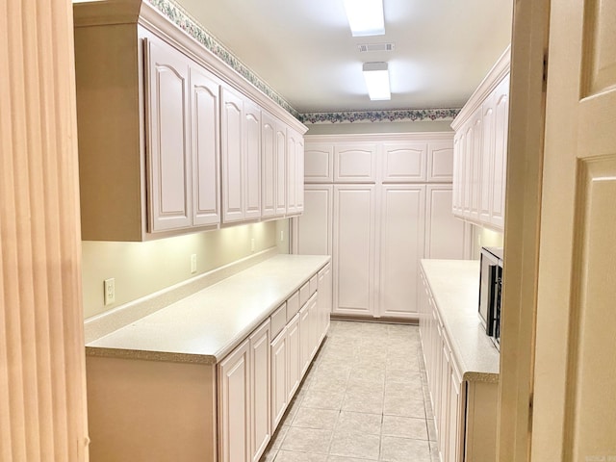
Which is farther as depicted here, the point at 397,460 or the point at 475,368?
the point at 397,460

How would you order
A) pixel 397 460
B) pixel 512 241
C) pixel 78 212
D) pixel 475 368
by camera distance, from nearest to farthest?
pixel 78 212, pixel 512 241, pixel 475 368, pixel 397 460

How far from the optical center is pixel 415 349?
4281 millimetres

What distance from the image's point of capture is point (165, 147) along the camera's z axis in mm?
1899

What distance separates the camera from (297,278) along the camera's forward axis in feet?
10.8

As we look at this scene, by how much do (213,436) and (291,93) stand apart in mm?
3688

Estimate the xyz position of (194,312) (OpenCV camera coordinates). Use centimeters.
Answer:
(-63, 45, 232)

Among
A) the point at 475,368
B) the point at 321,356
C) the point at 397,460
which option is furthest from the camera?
the point at 321,356

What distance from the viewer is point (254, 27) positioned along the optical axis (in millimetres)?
2811

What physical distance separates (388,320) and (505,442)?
4.16 meters

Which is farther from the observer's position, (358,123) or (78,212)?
(358,123)

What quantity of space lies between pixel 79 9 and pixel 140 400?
5.44 ft

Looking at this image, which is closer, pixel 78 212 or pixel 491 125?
pixel 78 212

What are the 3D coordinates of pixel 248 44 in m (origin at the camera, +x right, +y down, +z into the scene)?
(-0.44, -1.39, 3.14)

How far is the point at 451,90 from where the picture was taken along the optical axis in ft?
14.5

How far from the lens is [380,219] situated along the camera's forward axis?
197 inches

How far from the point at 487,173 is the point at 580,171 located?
2.10 m

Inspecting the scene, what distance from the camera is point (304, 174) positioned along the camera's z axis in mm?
5117

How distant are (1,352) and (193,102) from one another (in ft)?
6.01

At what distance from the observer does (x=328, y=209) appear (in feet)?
16.8

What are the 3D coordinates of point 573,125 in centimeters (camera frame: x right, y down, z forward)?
(46, -18, 74)

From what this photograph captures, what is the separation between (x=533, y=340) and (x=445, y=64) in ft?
10.5

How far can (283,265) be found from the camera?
399 cm
